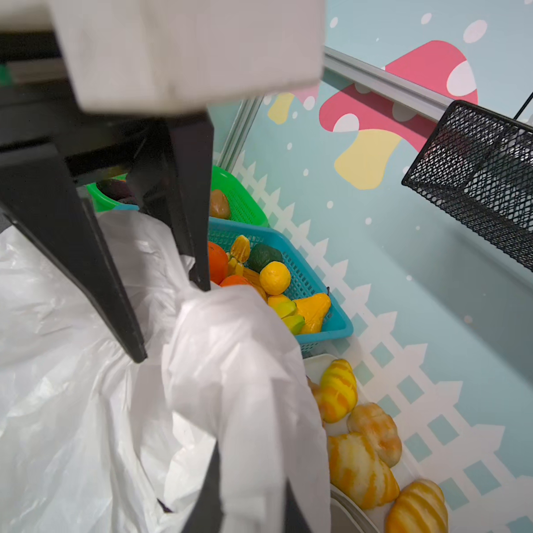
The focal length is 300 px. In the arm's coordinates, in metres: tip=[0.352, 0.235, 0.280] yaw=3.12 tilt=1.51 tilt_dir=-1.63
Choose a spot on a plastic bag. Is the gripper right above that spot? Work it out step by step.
Plastic bag: at (24, 431)
Spot straight below the gripper: (186, 495)
Gap right in the image ~ -0.065 m
Gap up in the image ~ 0.013 m
Image right, in the arm's axes = (cos(yaw), sin(yaw)) = (cos(3.12), sin(3.12)) = (-1.000, 0.022)
Image up, in the arm's axes = (-sin(yaw), cos(yaw)) = (-0.022, -1.000)
Move = gap right * image right + gap up * image up = -0.065 * (-1.000, 0.022) + 0.013 * (-0.022, -1.000) = (0.065, -0.014) m
Target = tip + move = (0.352, 0.235) + (0.065, -0.014) = (0.417, 0.221) m
Length of the move = sqrt(0.065**2 + (-0.014)**2) = 0.066 m
Lined up (within 0.02 m)? 0.066 >= 0.02, so no
